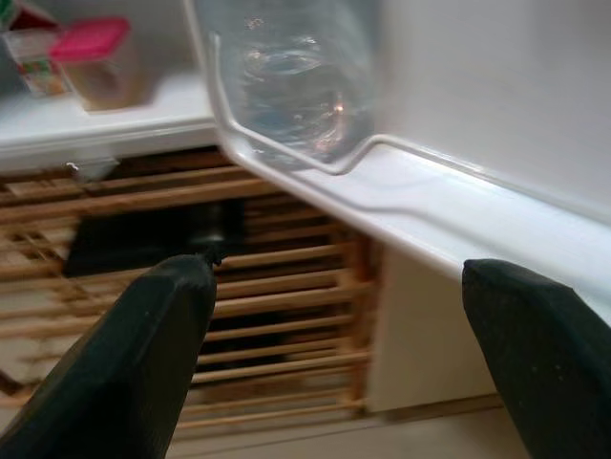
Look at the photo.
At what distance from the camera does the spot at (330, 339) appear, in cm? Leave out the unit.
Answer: 72.9
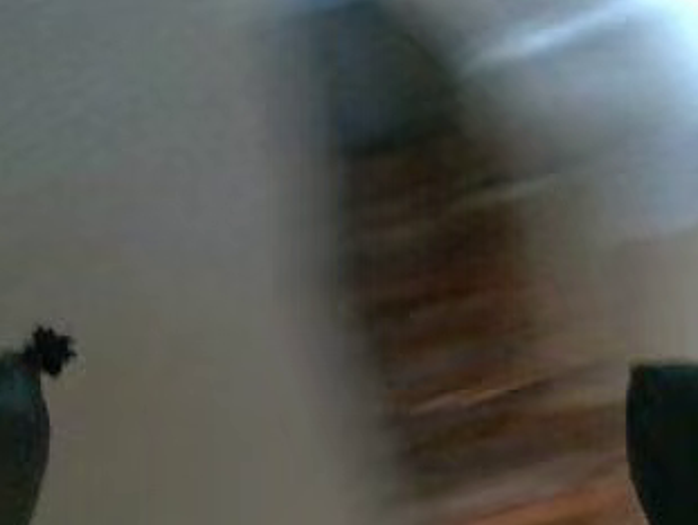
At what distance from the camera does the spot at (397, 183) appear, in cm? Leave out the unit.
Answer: 80.9
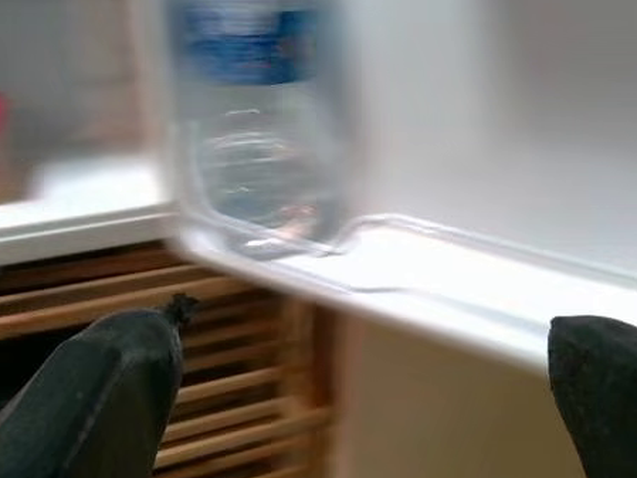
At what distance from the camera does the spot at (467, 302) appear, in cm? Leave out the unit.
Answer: 32.0
